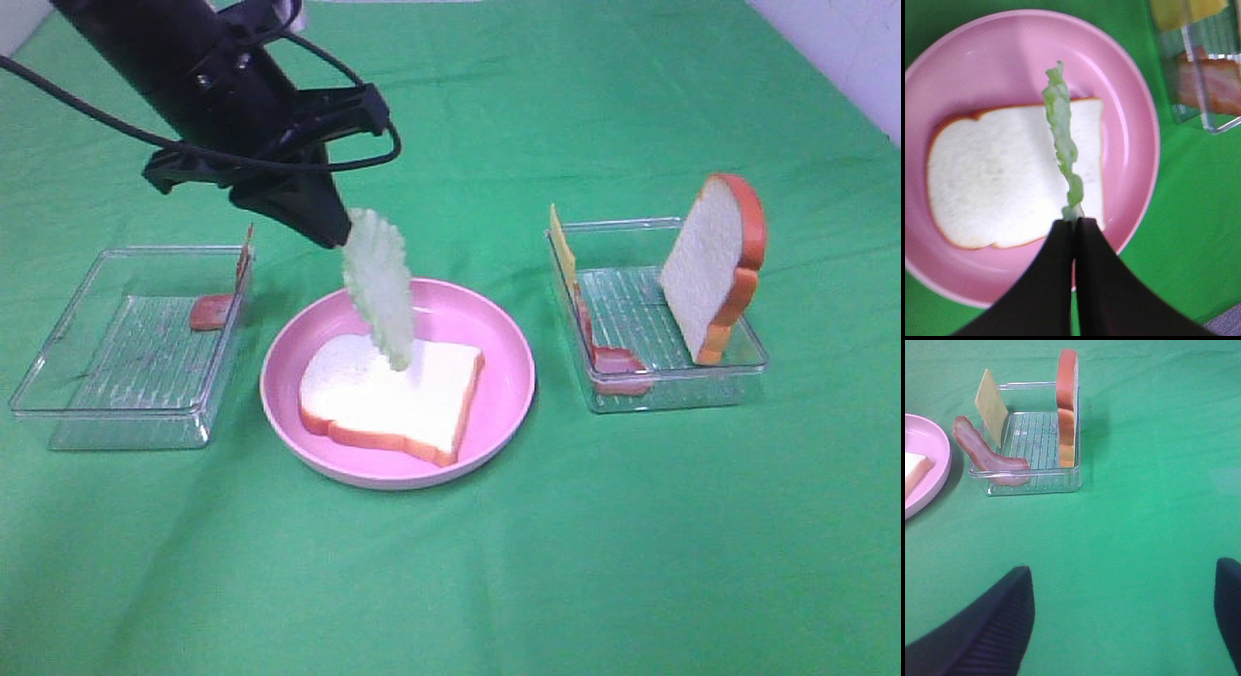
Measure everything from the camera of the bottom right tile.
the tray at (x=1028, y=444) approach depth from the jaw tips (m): 0.411
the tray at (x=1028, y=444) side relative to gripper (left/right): left
